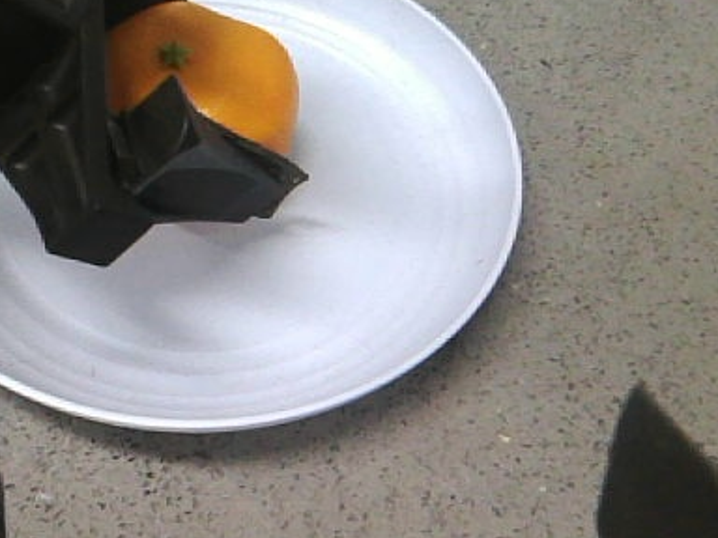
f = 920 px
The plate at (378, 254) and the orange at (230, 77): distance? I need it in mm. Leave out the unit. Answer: 83
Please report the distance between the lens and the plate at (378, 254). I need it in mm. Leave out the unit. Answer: 329
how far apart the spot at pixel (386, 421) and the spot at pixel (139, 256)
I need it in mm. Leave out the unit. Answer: 103
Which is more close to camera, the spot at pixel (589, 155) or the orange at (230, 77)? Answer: orange at (230, 77)
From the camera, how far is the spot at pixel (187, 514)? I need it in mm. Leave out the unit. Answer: 268
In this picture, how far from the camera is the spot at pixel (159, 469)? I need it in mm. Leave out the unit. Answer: 275
